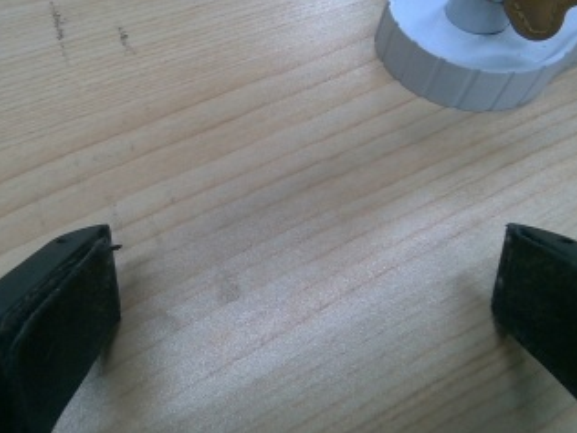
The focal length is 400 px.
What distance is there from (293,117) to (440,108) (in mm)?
46

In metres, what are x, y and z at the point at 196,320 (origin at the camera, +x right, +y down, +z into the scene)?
(-0.022, 0.024, 0.092)

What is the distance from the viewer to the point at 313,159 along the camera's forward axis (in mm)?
114

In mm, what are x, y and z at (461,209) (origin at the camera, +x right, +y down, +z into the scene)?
(46, -2, 110)

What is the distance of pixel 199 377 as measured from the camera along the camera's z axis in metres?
0.09

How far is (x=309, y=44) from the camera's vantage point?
0.446ft

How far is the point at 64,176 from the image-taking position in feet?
0.35

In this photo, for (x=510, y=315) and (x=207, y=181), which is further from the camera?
(x=207, y=181)

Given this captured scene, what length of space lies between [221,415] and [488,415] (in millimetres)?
57

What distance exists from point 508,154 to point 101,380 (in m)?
0.12

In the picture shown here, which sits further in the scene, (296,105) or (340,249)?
(296,105)

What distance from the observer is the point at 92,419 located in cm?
8.1

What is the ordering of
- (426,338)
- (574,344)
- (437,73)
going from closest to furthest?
1. (574,344)
2. (426,338)
3. (437,73)

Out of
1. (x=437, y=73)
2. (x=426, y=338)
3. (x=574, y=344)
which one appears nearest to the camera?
(x=574, y=344)

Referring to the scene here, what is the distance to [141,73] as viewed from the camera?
0.13 metres

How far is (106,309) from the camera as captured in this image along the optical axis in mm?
77

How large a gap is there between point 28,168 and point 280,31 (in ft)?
0.30

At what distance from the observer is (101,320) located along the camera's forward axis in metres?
0.07

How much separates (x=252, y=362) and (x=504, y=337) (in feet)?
0.19

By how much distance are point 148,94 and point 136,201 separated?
3.9 centimetres

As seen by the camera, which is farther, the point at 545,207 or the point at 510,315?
the point at 545,207

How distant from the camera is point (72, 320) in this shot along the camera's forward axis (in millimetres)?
66

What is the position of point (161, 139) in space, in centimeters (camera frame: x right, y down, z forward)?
(-3.8, -2.3, 11.5)
